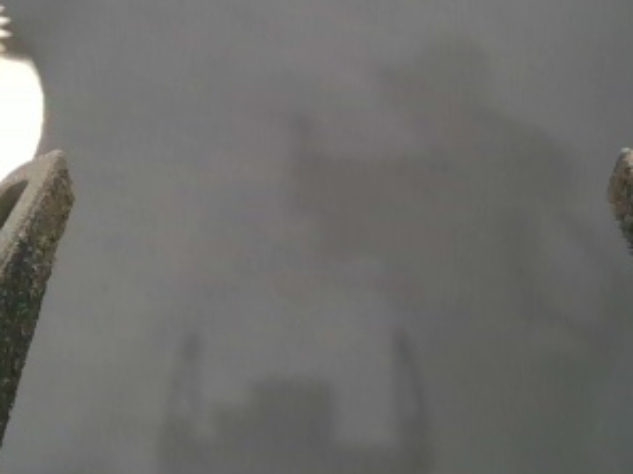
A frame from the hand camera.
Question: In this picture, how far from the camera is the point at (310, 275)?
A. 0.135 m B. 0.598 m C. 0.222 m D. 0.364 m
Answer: D

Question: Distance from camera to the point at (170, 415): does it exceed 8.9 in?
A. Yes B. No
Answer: A

